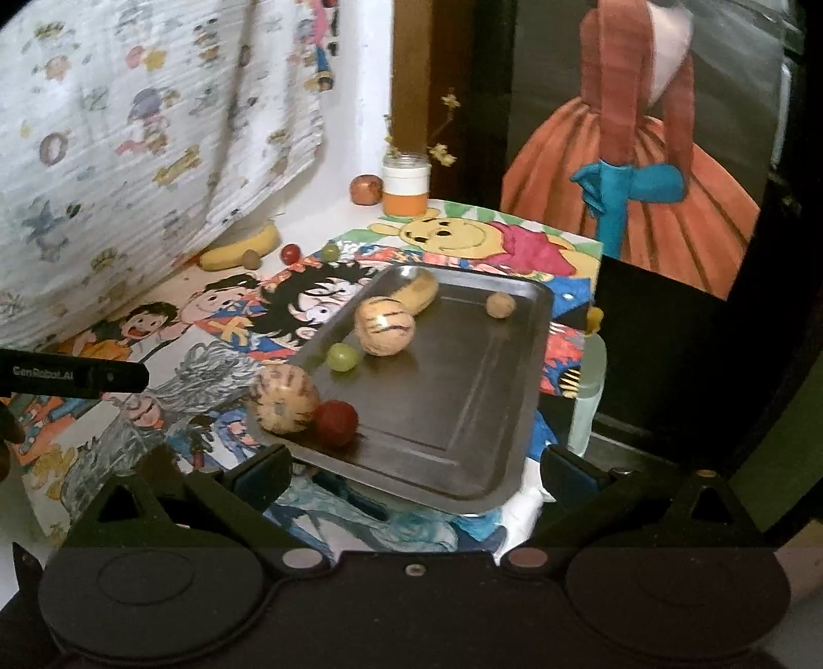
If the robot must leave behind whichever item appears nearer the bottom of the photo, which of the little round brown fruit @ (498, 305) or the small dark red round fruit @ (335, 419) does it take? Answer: the little round brown fruit
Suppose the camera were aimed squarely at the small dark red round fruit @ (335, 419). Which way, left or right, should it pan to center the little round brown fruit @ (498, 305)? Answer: right
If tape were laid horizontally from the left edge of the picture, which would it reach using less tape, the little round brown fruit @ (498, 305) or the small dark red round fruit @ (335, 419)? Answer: the small dark red round fruit
